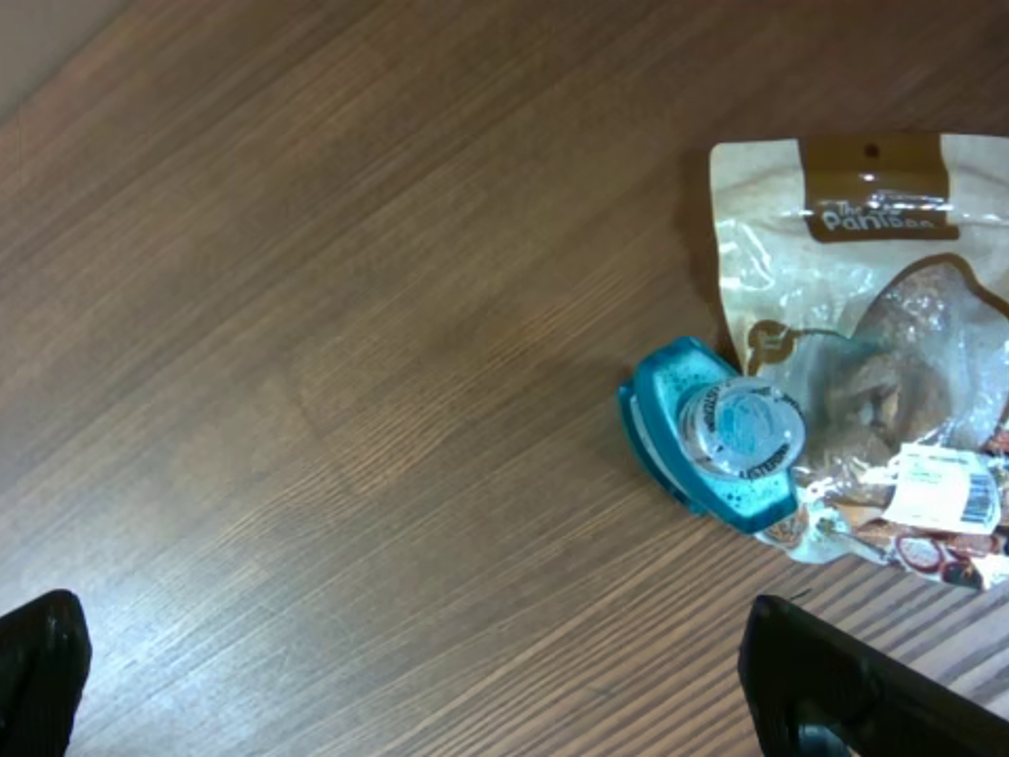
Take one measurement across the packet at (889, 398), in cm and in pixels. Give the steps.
Physical size ≈ 21.6 cm
Edge pixels: (872, 136), (901, 566)
Size in pixels = √((901 − 872)² + (566 − 136)²) = 431 px
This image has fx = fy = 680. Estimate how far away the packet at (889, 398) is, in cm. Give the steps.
Depth = focal length × physical size ÷ size in pixels = 680 × 21.6 ÷ 431 = 34.1 cm
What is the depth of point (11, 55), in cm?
47.0
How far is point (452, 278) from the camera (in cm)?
41.0
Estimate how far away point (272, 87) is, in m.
0.453
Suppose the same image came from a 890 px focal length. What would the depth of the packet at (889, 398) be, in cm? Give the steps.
Depth = focal length × physical size ÷ size in pixels = 890 × 21.6 ÷ 431 = 44.6 cm
